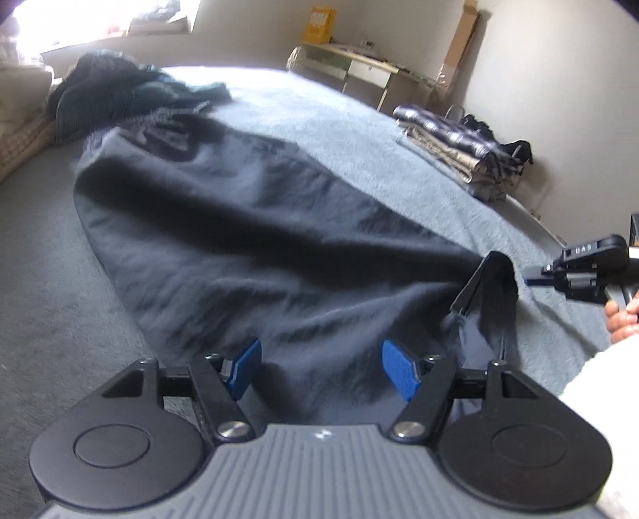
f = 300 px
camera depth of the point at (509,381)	0.078 m
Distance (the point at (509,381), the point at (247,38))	1.955 m
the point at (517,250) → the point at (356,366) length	0.389 m
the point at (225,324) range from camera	0.170 m
